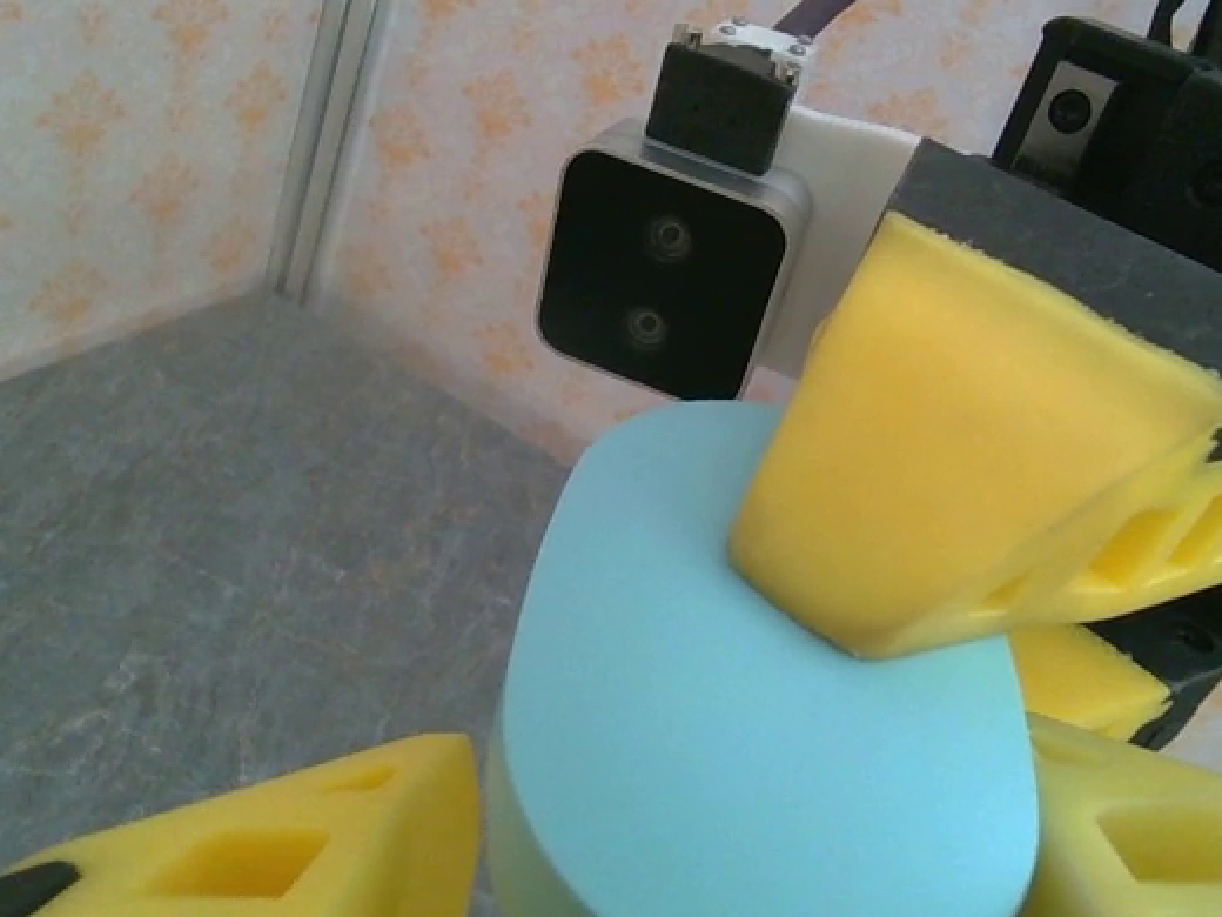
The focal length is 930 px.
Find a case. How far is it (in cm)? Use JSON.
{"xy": [753, 765], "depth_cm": 6.8}
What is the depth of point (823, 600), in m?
0.076
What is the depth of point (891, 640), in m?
0.074
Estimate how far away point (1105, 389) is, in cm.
7.2
